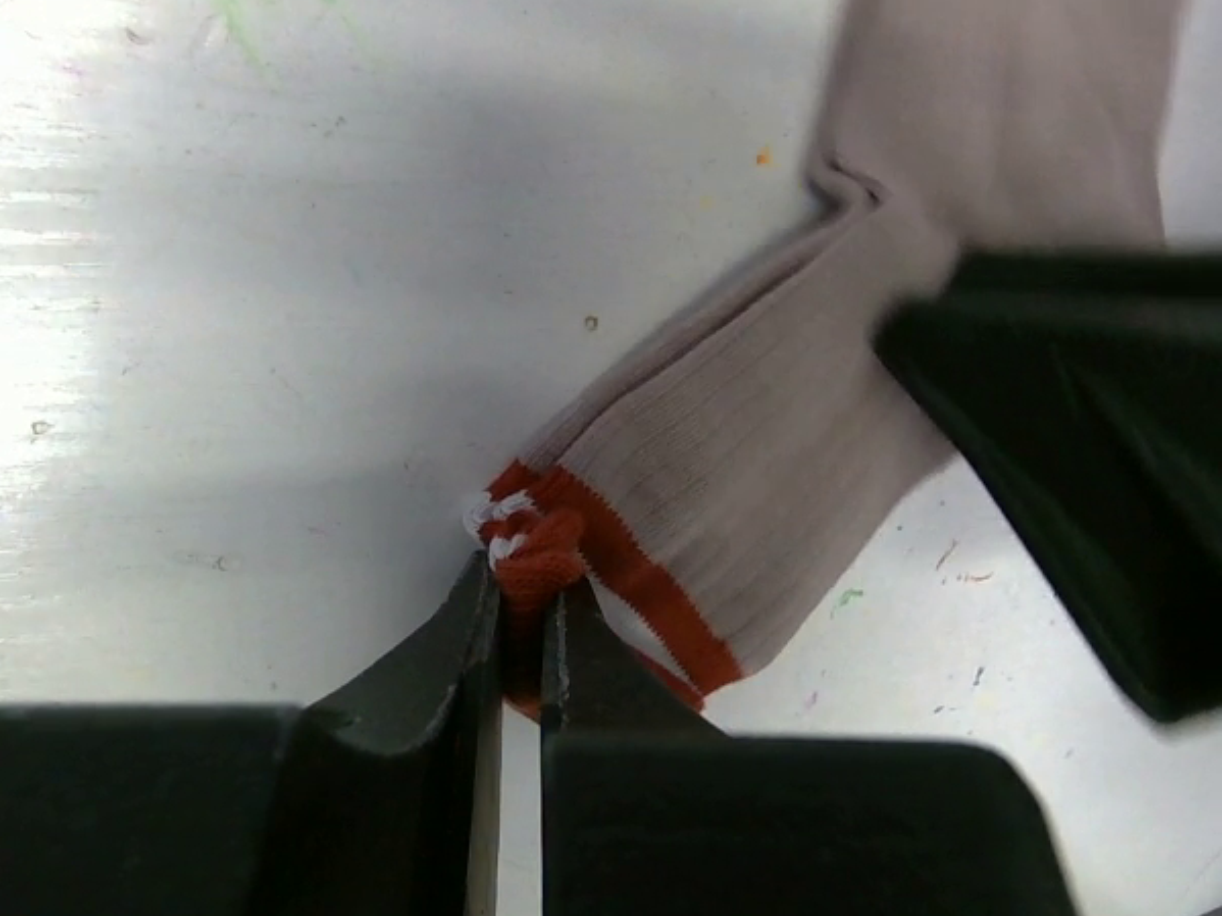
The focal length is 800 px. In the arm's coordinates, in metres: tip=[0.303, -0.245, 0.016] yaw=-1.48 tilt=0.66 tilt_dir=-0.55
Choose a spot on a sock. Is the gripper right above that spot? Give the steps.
Sock: pixel (729, 464)
Spot straight below the gripper: (519, 555)
Gap right in the image: about 0.043 m
Gap up in the image: about 0.014 m
Image right, in the arm's axes = (cos(yaw), sin(yaw)) = (cos(-1.48), sin(-1.48)) = (0.091, -0.996)
Image up, in the arm's axes = (-sin(yaw), cos(yaw)) = (0.996, 0.091)
Move = gap right * image right + gap up * image up = 0.043 * (0.091, -0.996) + 0.014 * (0.996, 0.091) = (0.018, -0.042) m
New position = tip + move = (0.303, -0.245) + (0.018, -0.042) = (0.321, -0.287) m
Distance to move = sqrt(0.018^2 + (-0.042)^2) = 0.046 m
Lined up (within 0.02 m)? 0.046 >= 0.02, so no
